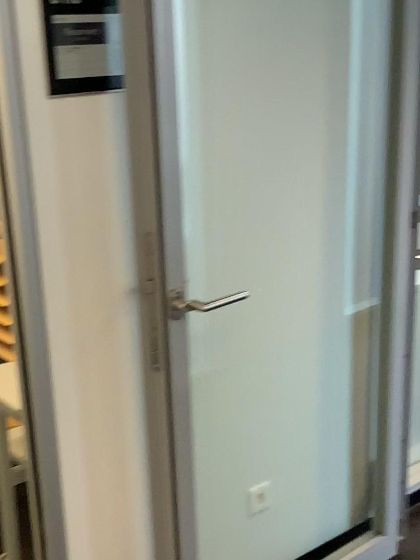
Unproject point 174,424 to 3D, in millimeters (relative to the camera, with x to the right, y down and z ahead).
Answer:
(-86, 344, 1972)

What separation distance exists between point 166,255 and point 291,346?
2.35 ft

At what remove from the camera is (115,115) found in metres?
1.75

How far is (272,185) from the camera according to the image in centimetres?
223

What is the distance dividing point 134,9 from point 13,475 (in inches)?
47.0

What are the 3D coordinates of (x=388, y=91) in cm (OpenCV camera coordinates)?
(48, -50, 229)

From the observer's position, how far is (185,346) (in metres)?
2.11

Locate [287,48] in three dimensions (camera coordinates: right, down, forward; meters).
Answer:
(0.20, -0.59, 2.18)

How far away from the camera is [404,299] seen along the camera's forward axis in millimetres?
2461

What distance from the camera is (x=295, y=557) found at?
2.57 m

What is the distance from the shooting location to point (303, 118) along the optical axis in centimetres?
226

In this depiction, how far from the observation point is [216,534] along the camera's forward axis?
2.33m

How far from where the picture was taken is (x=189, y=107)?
6.51 feet

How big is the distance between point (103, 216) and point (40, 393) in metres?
0.42

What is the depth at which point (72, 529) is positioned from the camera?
2.00 meters

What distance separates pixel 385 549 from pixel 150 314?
135 centimetres
